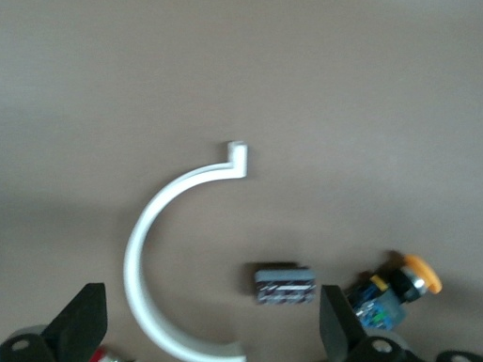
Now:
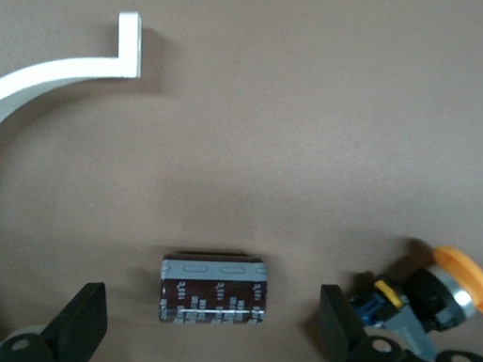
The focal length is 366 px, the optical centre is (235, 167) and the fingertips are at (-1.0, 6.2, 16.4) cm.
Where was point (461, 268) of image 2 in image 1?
[419, 267]
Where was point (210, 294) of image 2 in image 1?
[282, 288]
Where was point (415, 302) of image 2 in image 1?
[394, 286]
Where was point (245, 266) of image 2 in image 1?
[301, 271]
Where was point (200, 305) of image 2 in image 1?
[278, 294]
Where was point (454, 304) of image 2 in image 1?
[414, 288]
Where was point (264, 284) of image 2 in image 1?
[312, 281]
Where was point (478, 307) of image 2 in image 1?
[428, 289]
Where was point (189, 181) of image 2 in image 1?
[267, 225]
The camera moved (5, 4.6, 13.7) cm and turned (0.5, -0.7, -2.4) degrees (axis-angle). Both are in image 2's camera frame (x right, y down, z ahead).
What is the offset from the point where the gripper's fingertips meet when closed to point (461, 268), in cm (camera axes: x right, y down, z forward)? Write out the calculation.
Match in image 1: (419, 267)
Lens distortion: small
Without the rotation = (419, 267) rotated by (-0.5, 0.7, 2.4) degrees = (421, 279)
Shift in x = 421 - 461 = -40 px
Pixels from centre = 421 - 235 = 186 px
Depth = (focal length · move right - pixels from centre · move ahead) / shift = (366 · 5 - 186 · 13.7) / (-40) = (1830 - 2548.2) / (-40) = -718.2 / (-40) = 18.0 cm
Right of the camera ≈ 11.3 cm
Down from the camera ≈ 5.0 cm
From the fingertips = (right, down, depth) - fingertips = (11.3, 5.0, 18.0) - (-1.0, 6.2, 16.4) = (12.3, -1.2, 1.6) cm
Between the fingers? no
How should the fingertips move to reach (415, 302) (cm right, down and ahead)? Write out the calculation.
Match in image 1: (394, 286)
Lens distortion: small
Without the rotation = (394, 286) rotated by (-0.5, 0.7, 2.4) degrees = (395, 297)
Shift in x = 395 - 415 = -20 px
Pixels from centre = 395 - 235 = 160 px
Depth = (focal length · move right - pixels from centre · move ahead) / shift = (366 · 5 - 160 · 13.7) / (-20) = (1830 - 2192) / (-20) = -362 / (-20) = 18.1 cm
Right of the camera ≈ 9.1 cm
Down from the camera ≈ 6.7 cm
From the fingertips = (right, down, depth) - fingertips = (9.1, 6.7, 18.1) - (-1.0, 6.2, 16.4) = (10.1, 0.5, 1.7) cm
Between the fingers? no
